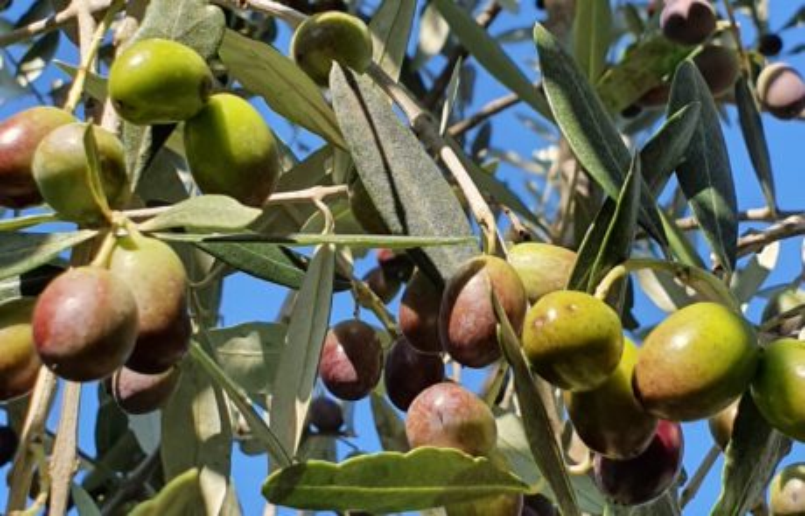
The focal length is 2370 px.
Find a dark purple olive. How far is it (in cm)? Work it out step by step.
Position in the image: (643, 469)
Edges: (604, 494), (683, 441)
Apparent size = √((683 − 604)² + (494 − 441)²) = 95 px
True size ≈ 1.6 cm
Depth = focal length × true size ÷ apparent size = 2370 × 1.6 ÷ 95 = 39.9 cm
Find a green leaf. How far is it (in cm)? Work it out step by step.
Position in the image: (587, 125)
Edges: (534, 27), (658, 238)
Apparent size = √((658 − 534)² + (238 − 27)²) = 245 px
True size ≈ 4.6 cm
Depth = focal length × true size ÷ apparent size = 2370 × 4.6 ÷ 245 = 44.5 cm
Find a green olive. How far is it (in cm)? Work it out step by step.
Position in the image: (695, 362)
Edges: (643, 404), (748, 322)
Apparent size = √((748 − 643)² + (404 − 322)²) = 133 px
True size ≈ 2.1 cm
Depth = focal length × true size ÷ apparent size = 2370 × 2.1 ÷ 133 = 37.4 cm
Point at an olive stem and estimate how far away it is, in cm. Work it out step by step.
Position in the image: (679, 273)
Edges: (609, 271), (728, 289)
Apparent size = √((728 − 609)² + (289 − 271)²) = 120 px
True size ≈ 2.0 cm
Depth = focal length × true size ÷ apparent size = 2370 × 2.0 ÷ 120 = 39.5 cm
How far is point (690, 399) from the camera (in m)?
0.370
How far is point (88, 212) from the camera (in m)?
0.373
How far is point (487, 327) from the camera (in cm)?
37.4
